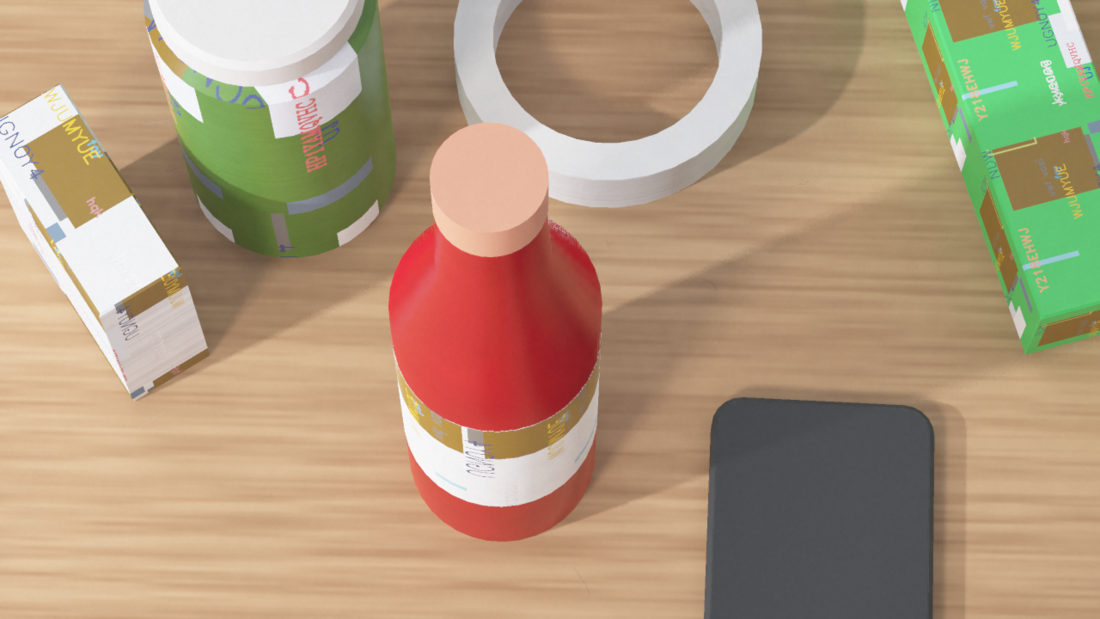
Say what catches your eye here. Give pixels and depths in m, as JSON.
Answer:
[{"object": "bottle", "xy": [497, 343], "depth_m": 0.830}]

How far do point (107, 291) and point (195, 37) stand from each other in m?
0.091

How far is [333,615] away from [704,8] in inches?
9.48

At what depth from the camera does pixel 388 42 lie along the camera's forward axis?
3.416 feet

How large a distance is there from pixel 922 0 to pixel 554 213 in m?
0.140

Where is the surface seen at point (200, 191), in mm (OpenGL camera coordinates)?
(-112, 38, -989)

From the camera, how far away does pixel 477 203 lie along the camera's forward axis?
77.2cm

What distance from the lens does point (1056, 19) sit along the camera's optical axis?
1005 millimetres

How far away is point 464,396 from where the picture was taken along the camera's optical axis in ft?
2.789

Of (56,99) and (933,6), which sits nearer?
(56,99)

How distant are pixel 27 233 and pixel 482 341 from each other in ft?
0.781

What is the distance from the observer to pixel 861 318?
100.7cm

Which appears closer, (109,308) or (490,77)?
(109,308)

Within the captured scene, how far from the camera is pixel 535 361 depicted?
841 mm

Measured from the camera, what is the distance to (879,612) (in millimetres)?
965

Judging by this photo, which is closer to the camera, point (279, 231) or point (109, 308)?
point (109, 308)

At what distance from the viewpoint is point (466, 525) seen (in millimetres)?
972

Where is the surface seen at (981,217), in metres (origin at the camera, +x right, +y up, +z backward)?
(0.142, 0.030, -1.012)
